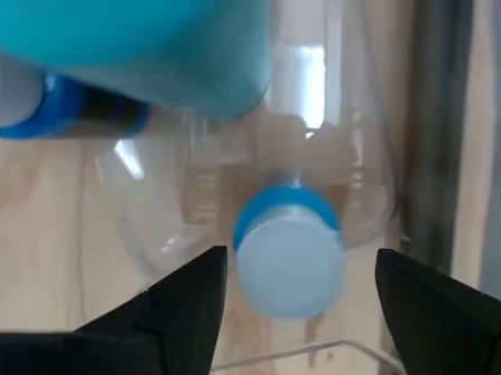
In the picture, is moving to the larger teal bottle located at (58, 31) from the centre a move away from or towards the right edge?
a. away from
b. towards
=> a
Which image half, left or right, should the arm drop a lid in so it shares a side with the larger teal bottle located at (58, 31)?
a. left
b. right
=> a
